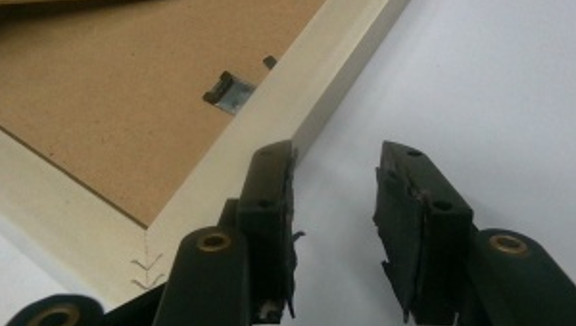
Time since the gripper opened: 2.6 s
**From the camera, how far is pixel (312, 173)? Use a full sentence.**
The camera is separated from pixel (312, 173) by 0.153 meters.

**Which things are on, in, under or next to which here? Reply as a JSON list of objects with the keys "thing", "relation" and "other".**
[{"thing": "wooden frame", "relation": "on", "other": "white surface"}, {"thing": "brown board", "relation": "in", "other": "wooden frame"}, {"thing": "metal clip", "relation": "next to", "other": "frame rail"}]

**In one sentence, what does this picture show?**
A black two-fingered gripper is held open near the corner of a pale wooden frame with a brown board inside it.

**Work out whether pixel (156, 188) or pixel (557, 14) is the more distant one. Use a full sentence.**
Of pixel (156, 188) and pixel (557, 14), the more distant from the viewpoint is pixel (557, 14).

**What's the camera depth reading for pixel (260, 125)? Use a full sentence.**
As far as I can tell, pixel (260, 125) is 0.133 meters from the camera.

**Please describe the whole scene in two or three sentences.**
A pale wooden frame lies on a plain white surface, with a brown board set inside it and a small metal piece beside one rail. Where two rails meet at the corner, there are thin dark wavy marks across the joint. The two black fingers of a gripper, with worn, ragged pads, reach in from the bottom of the view.

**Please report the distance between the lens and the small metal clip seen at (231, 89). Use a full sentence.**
The small metal clip seen at (231, 89) sits 0.161 meters from the camera.

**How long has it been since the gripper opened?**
It has been 2.6 s since the gripper opened.

